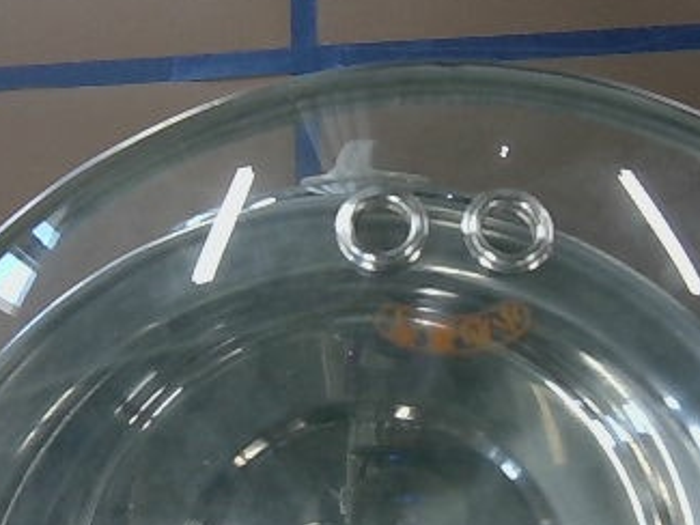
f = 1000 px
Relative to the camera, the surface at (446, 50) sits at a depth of 38.8 centimeters.
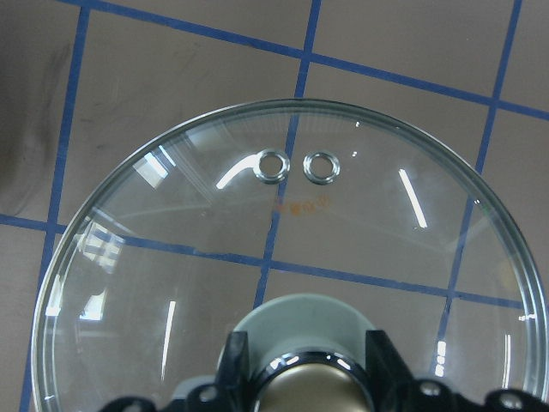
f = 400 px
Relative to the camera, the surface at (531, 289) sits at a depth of 20.0 centimeters.
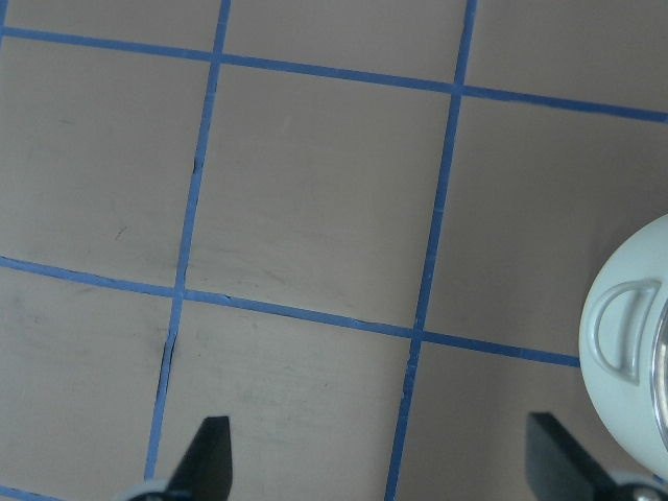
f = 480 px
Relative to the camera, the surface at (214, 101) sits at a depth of 48.6 centimeters.
